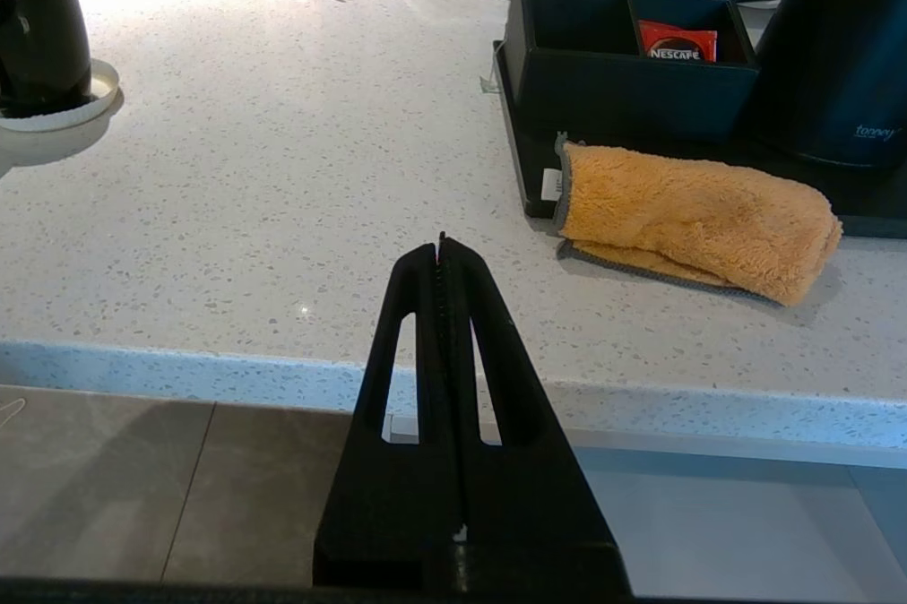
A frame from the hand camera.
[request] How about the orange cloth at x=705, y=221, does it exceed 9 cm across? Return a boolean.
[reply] False
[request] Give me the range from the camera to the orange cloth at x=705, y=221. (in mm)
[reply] Roughly 315 mm
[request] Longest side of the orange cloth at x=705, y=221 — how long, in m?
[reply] Roughly 0.151 m
